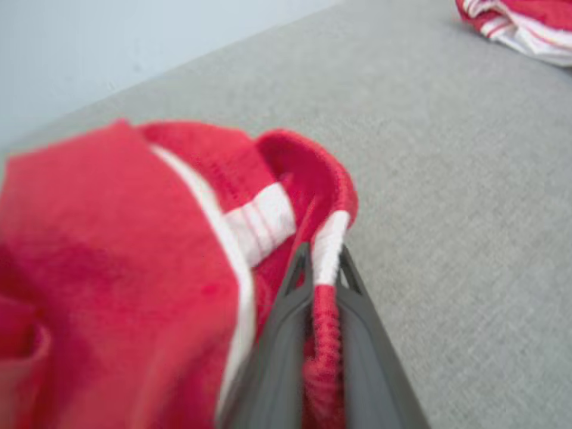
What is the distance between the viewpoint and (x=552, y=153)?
167 mm

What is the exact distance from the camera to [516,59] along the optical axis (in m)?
0.23

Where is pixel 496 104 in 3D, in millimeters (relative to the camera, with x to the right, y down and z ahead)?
(152, -80, 195)

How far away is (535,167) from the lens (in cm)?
16.1

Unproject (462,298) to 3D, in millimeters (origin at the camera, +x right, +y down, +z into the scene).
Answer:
(77, 37, 123)

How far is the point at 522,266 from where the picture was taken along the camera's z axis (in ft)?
0.42

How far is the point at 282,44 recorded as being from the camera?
0.905 feet

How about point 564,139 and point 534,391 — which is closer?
point 534,391

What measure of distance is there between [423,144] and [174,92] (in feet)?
0.65

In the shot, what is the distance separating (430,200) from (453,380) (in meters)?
0.09

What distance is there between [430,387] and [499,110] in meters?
0.19

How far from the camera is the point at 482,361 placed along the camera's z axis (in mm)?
110

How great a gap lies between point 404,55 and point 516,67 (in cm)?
9.3

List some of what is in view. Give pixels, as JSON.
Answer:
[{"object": "garment", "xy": [112, 238]}]

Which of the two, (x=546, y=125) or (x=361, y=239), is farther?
(x=546, y=125)

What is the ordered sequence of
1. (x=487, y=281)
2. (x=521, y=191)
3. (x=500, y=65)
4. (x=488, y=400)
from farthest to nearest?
1. (x=500, y=65)
2. (x=521, y=191)
3. (x=487, y=281)
4. (x=488, y=400)

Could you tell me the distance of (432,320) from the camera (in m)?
0.12

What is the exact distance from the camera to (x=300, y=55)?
258 mm
